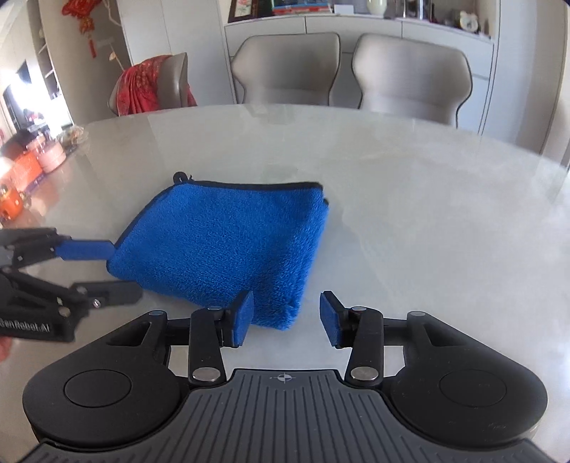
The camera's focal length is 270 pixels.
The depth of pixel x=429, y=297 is 19.2 cm.
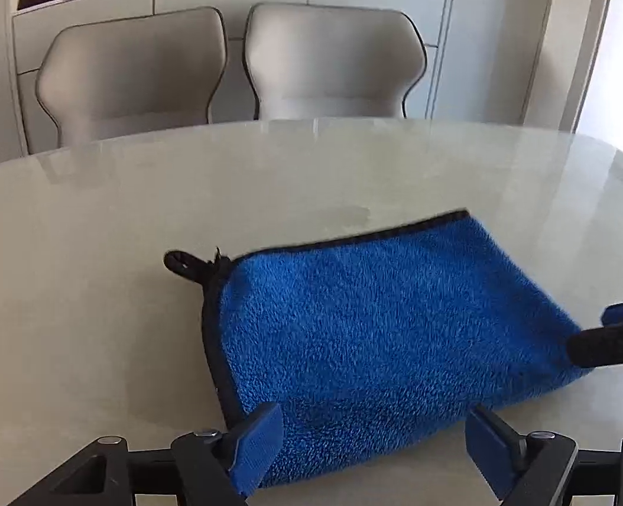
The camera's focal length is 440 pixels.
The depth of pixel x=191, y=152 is 45.4 cm.
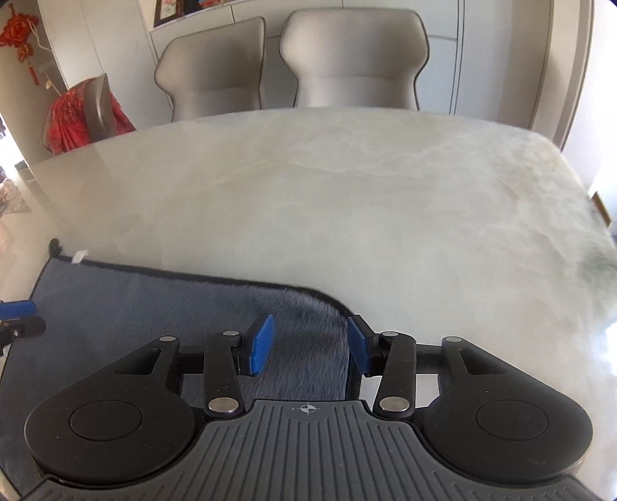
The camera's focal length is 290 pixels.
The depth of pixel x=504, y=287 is 18.9 cm.
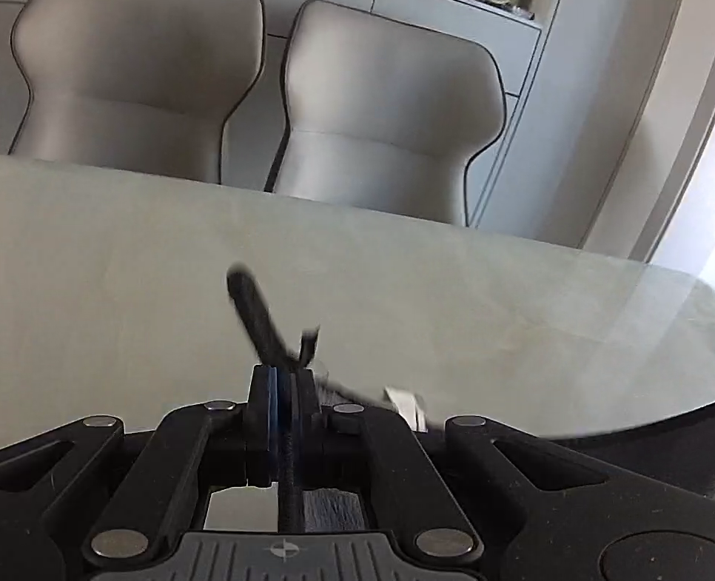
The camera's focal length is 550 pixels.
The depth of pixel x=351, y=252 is 46.6 cm.
